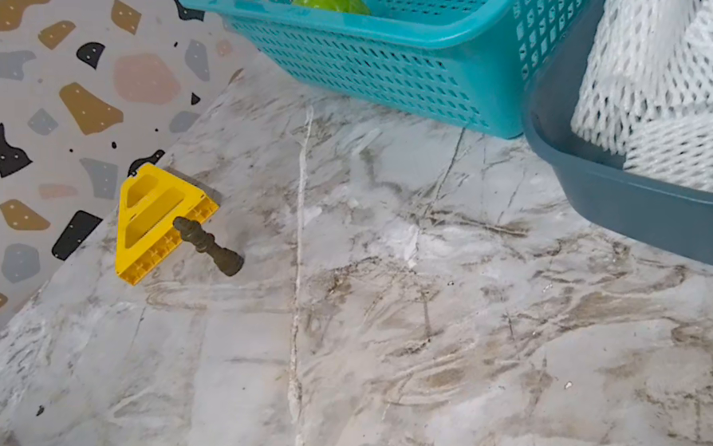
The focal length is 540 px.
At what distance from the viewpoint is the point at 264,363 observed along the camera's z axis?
380 millimetres

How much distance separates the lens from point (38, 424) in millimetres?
481

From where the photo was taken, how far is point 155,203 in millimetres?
562

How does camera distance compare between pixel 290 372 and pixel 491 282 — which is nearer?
pixel 491 282

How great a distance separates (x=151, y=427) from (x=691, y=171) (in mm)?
377

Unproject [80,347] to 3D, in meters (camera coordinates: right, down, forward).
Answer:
(-0.219, 0.102, 0.512)

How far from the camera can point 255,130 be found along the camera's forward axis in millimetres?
575

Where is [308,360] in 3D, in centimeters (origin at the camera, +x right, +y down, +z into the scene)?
(-2.9, 8.4, 35.9)

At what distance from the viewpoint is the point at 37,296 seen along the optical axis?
60.8 centimetres

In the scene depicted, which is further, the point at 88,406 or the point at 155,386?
the point at 88,406

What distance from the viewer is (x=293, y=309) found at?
39.6 cm

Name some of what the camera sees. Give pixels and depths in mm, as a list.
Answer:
- blue tub (701,219): 204 mm
- tabletop (494,383): 272 mm

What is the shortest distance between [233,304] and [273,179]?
4.64 inches

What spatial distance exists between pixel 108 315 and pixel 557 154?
0.414 metres

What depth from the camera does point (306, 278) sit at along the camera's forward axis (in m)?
0.408

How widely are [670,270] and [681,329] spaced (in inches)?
1.34

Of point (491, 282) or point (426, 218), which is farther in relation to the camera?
point (426, 218)

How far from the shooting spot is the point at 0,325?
68.3cm
